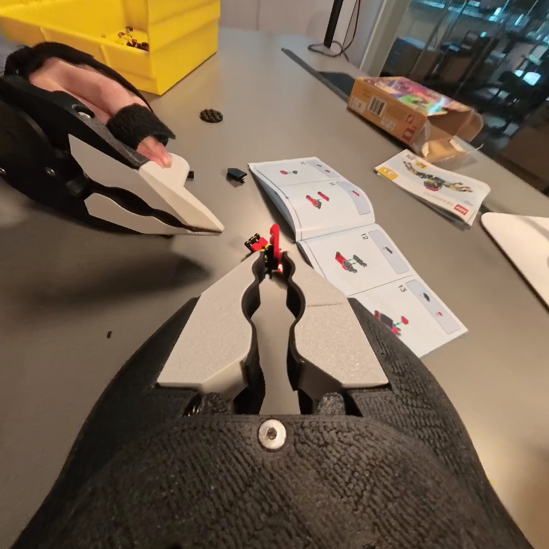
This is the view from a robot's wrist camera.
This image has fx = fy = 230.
Please report the distance between the lens and the spot at pixel (170, 208). Roughly is fine. Say it as you would aloud. sixteen centimetres
Is it the case that the spot at pixel (268, 27) is closer to the camera than the spot at pixel (101, 53)? (Y/N) N
Is the spot at pixel (72, 291) nearer to the point the photo was taken from than the spot at pixel (456, 117)? (Y/N) Y
How far are the spot at pixel (170, 208) and the spot at pixel (72, 291) from each other? Roughly is fine. Say it as you would aloud. nine centimetres
how far away is the spot at pixel (195, 401) from the camera in this shot
Roughly is fine. Say it as you would aloud. six centimetres
what is distance of the spot at pixel (274, 151) to the camera
Roughly is fine. Say it as you would aloud. thirty-one centimetres
Calculate the distance from the spot at pixel (456, 117) to the spot at pixel (101, 53). Roughly is fine. Say it as you would aloud. fifty-five centimetres
Between the spot at pixel (268, 27) and the spot at pixel (274, 151), what's the distance? Roughly is fine. Say it as you would aloud. three hundred eleven centimetres
